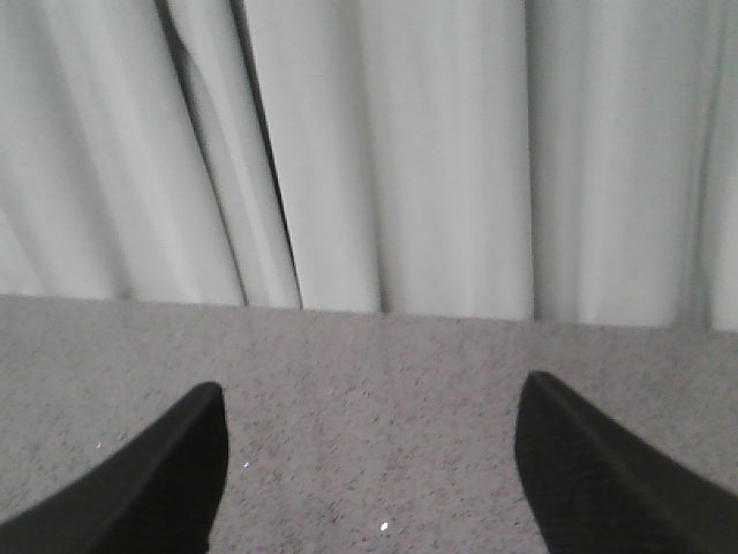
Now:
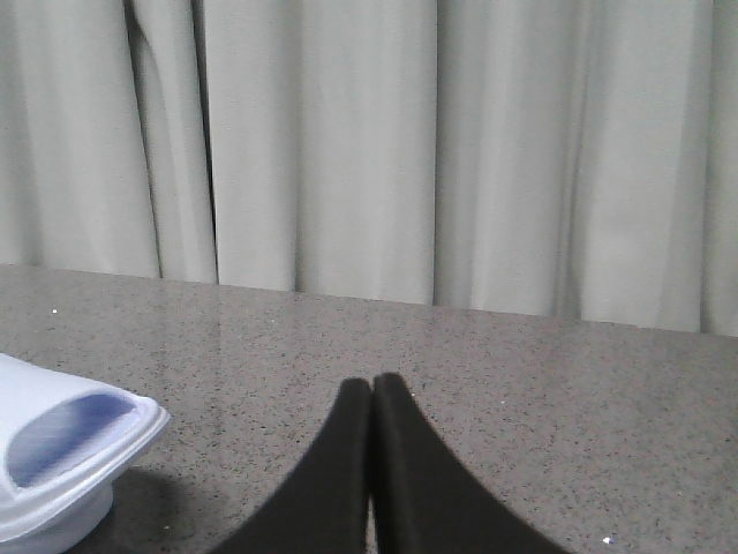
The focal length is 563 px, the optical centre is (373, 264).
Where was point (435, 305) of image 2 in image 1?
[537, 319]
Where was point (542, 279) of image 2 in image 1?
[665, 287]
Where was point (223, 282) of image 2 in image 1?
[307, 306]
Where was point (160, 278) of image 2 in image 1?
[246, 306]
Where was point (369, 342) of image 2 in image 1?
[469, 385]
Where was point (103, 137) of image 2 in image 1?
[165, 171]
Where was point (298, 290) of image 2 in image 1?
[385, 309]
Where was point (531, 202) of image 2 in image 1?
[650, 203]
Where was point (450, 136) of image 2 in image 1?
[545, 133]
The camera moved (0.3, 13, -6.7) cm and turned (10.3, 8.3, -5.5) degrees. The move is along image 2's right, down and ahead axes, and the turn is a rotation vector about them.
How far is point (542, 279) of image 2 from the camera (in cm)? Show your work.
Same point in image 1: (665, 287)
Lens distortion: small
Without the rotation = (665, 287) rotated by (-10.3, -8.3, 5.5) degrees = (566, 409)
Shift in y = 409 - 279 = 130 px
Pixels from centre = 409 - 264 = 145 px
Depth = (focal length * move down - pixels from centre * move ahead) / shift = (563 * 13 - 145 * (-6.7)) / 130 = (7319 - (-971.5)) / 130 = 8290.5 / 130 = 63.8 cm
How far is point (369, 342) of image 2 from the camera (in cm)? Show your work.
Same point in image 1: (469, 385)
Lens distortion: small
Without the rotation = (469, 385) rotated by (-10.3, -8.3, 5.5) degrees = (372, 499)
Shift in y = 499 - 342 = 157 px
Pixels from centre = 499 - 264 = 235 px
Depth = (focal length * move down - pixels from centre * move ahead) / shift = (563 * 13 - 235 * (-6.7)) / 157 = (7319 - (-1574.5)) / 157 = 8893.5 / 157 = 56.6 cm
